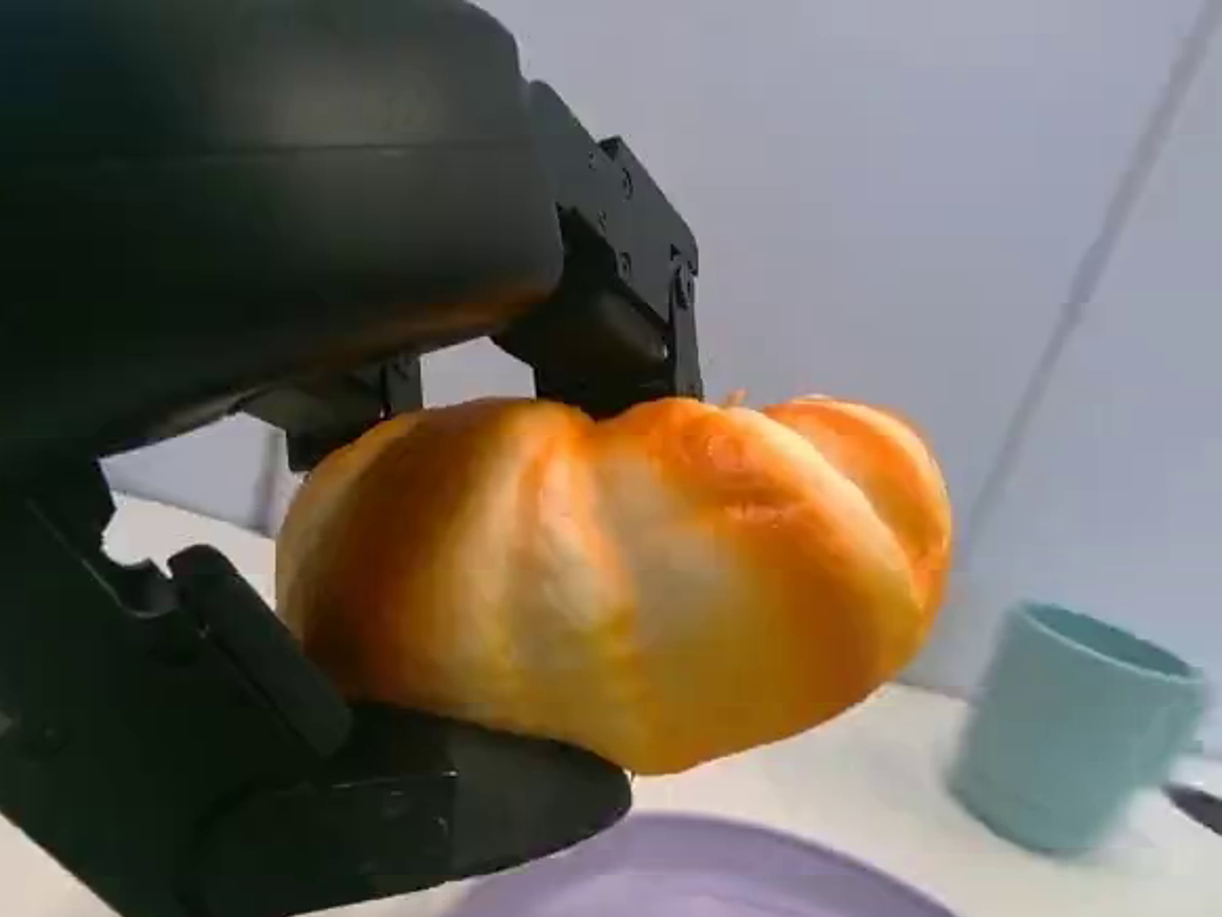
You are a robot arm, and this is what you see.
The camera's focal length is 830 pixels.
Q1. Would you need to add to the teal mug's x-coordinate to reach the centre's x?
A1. No.

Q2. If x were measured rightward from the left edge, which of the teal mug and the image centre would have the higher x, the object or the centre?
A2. The object.

